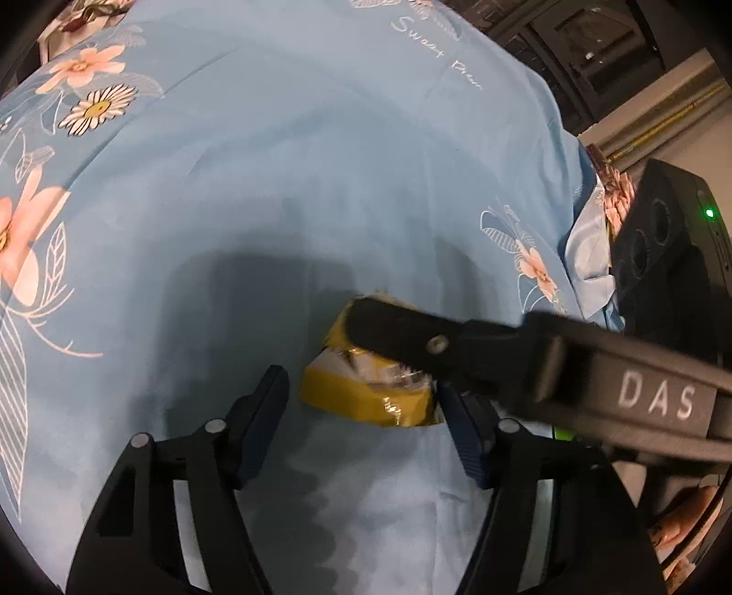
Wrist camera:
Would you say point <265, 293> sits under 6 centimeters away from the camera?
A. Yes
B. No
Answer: B.
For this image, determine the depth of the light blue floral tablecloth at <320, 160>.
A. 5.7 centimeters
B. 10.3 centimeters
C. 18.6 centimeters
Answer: C.
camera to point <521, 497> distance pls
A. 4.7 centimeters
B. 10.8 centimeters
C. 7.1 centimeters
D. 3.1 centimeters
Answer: A.
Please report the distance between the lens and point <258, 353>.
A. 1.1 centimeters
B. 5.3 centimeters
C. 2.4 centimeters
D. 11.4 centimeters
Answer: D.
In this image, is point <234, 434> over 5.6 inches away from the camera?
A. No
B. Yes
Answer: A.
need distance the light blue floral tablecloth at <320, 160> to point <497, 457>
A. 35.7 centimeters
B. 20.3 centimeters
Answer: B.
